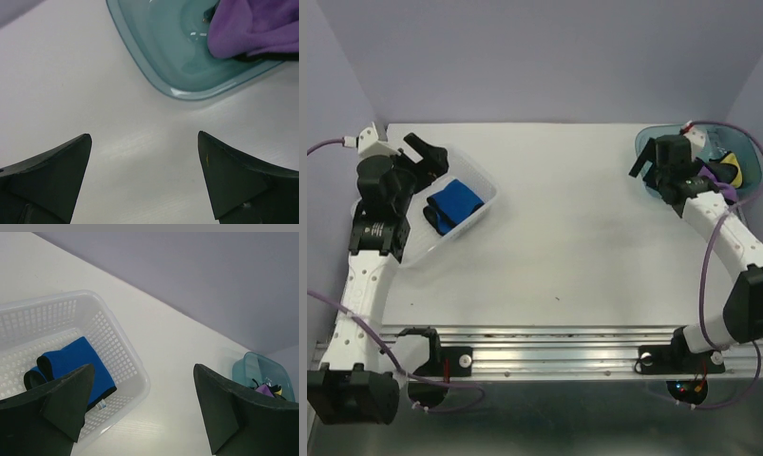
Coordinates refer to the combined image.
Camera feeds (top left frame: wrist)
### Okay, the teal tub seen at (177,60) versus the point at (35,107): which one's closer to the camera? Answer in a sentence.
Between the teal tub seen at (177,60) and the point at (35,107), the one that comes first in depth is the teal tub seen at (177,60).

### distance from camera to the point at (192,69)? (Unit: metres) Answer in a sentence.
Relative to the camera, the point at (192,69) sits at a depth of 0.312 m.

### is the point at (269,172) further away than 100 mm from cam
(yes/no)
No.

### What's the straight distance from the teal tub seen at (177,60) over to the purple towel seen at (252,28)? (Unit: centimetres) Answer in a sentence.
The segment joining the teal tub seen at (177,60) and the purple towel seen at (252,28) has a length of 12.0 cm.

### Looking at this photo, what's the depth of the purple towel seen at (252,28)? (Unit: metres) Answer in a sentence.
The purple towel seen at (252,28) has a depth from the camera of 0.243 m.

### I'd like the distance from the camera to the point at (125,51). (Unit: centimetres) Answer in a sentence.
Looking through the camera, the point at (125,51) is about 34.9 cm away.

